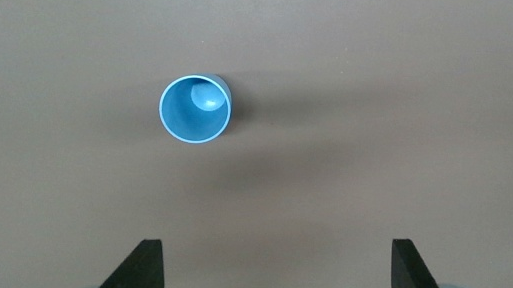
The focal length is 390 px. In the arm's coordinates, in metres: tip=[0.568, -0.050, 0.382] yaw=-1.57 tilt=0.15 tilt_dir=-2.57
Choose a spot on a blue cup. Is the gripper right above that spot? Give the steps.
Blue cup: at (196, 101)
Spot straight below the gripper: (272, 87)
Error right in the image ≈ -0.103 m
Error up in the image ≈ -0.014 m
Image right, in the arm's axes = (cos(yaw), sin(yaw)) = (cos(-1.57), sin(-1.57)) = (0.001, -1.000)
Image up, in the arm's axes = (-sin(yaw), cos(yaw)) = (1.000, 0.001)
Move = error right × image right + error up × image up = -0.103 × (0.001, -1.000) + (-0.014) × (1.000, 0.001) = (-0.014, 0.103) m
New position = tip + move = (0.568, -0.050) + (-0.014, 0.103) = (0.554, 0.053) m
Length of the move = √((-0.014)² + 0.103²) = 0.104 m
Lined up (within 0.02 m)? 0.104 ≥ 0.02, so no
